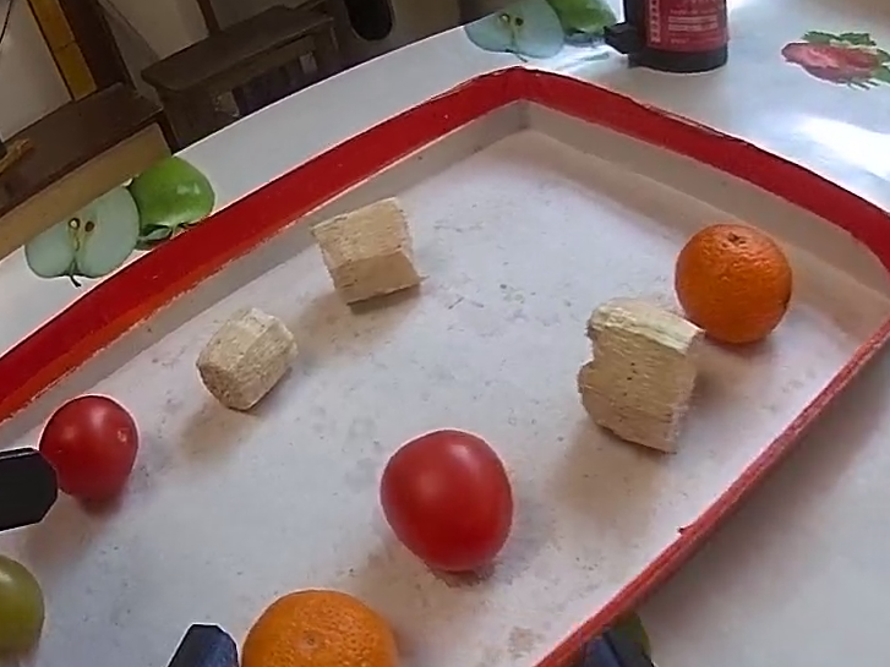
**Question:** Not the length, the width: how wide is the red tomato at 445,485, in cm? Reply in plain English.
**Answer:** A gripper closing on the red tomato at 445,485 needs an opening of about 3.1 centimetres.

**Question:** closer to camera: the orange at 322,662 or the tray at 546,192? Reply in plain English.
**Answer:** Between the orange at 322,662 and the tray at 546,192, the lens is nearest to the orange.

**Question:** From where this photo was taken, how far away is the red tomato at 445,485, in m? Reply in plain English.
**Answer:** From the viewpoint of this photo, the red tomato at 445,485 is 0.174 metres away.

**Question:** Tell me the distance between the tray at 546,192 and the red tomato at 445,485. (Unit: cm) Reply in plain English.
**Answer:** The actual distance between the tray at 546,192 and the red tomato at 445,485 is close to 16.3 centimetres.

